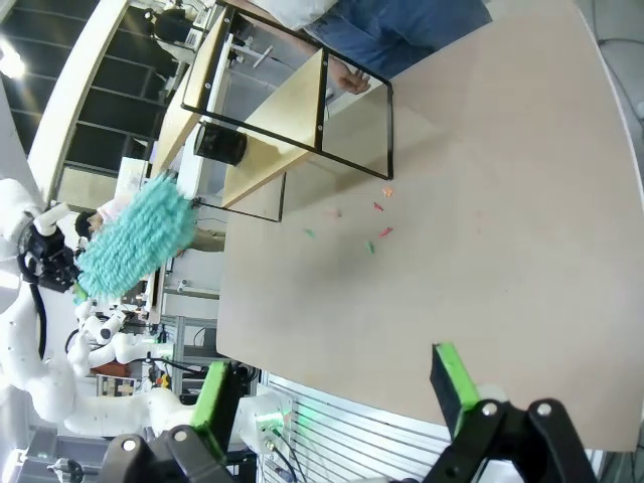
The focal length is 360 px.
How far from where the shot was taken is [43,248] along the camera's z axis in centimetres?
54.7

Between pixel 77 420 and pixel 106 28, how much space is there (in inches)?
246.15

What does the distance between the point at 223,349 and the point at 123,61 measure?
5.894m

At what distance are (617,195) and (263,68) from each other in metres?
3.980

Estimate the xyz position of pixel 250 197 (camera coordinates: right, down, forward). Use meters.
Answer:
(-0.228, -0.161, 1.118)

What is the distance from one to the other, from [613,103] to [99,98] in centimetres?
634.9

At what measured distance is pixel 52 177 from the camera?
4.311m

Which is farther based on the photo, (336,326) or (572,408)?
(336,326)

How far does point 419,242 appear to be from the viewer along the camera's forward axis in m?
0.533

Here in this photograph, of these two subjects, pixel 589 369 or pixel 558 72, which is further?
pixel 558 72

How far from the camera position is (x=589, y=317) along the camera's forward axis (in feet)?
1.005

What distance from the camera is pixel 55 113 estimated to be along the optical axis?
4.178 m

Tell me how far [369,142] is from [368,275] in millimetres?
255

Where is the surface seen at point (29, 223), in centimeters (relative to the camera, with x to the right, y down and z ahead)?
(-56.2, -4.8, 53.0)

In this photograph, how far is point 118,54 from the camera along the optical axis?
15.571 ft

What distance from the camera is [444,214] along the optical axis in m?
0.501

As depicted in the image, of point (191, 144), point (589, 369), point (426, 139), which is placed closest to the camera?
point (589, 369)

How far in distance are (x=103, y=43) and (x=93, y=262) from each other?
6052 millimetres

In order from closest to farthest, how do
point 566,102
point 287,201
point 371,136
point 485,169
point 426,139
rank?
point 566,102 < point 485,169 < point 426,139 < point 371,136 < point 287,201

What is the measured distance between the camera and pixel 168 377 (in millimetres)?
2215

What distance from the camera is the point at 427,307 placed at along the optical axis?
0.501 m

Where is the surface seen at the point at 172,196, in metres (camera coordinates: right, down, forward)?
(-0.199, -0.069, 0.449)

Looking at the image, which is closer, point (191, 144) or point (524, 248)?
point (524, 248)
